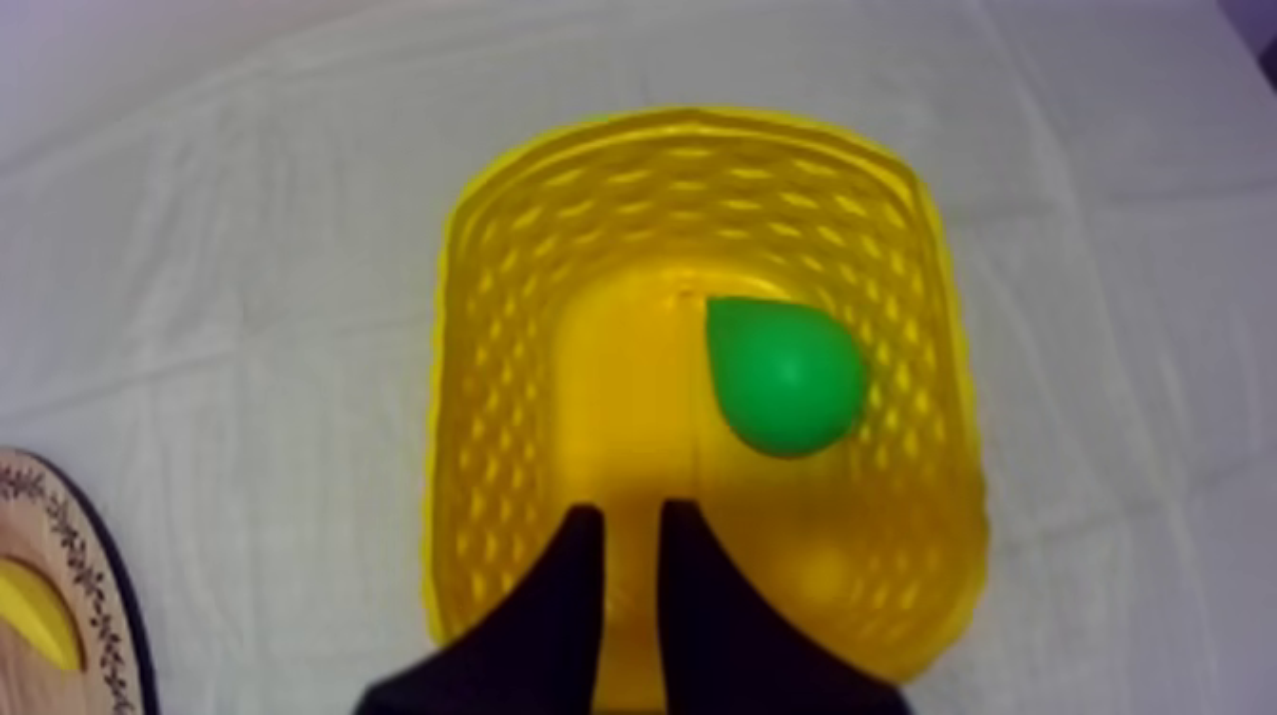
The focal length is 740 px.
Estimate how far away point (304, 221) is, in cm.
36.4
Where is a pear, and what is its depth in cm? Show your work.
Location: (785, 371)
Edges: (711, 376), (865, 376)
Size in pixels = 865 - 711 = 154 px
Real size ≈ 6.4 cm
Distance from the camera = focal length × real size / size in pixels = 740 × 6.4 / 154 = 30.8 cm
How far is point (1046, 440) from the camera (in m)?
0.32
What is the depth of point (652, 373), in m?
0.33
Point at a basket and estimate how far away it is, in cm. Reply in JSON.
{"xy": [504, 343], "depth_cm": 28.3}
